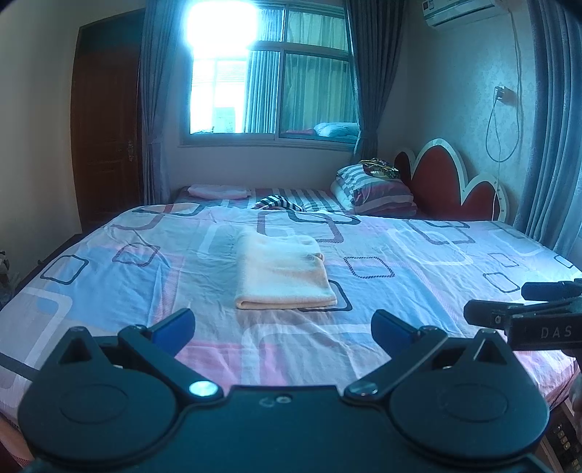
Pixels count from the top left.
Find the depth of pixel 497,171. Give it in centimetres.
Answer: 122.4
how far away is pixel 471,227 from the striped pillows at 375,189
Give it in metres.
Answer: 0.919
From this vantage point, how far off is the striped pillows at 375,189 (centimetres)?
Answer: 183.1
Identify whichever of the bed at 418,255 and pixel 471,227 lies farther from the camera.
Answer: pixel 471,227
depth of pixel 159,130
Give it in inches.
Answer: 78.4
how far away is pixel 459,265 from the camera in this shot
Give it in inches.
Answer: 26.6
